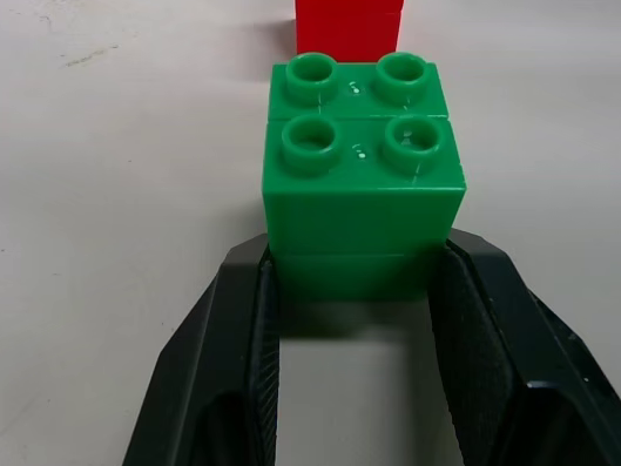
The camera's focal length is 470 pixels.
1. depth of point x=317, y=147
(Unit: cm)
around 8.2 cm
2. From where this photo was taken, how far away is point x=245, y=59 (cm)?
around 14.4 cm
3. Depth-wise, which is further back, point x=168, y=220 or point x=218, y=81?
point x=218, y=81
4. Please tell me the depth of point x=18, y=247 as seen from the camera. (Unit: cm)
around 10.3 cm
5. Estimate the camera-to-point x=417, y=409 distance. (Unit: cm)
around 8.1 cm
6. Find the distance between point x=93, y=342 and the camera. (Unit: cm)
around 9.0 cm
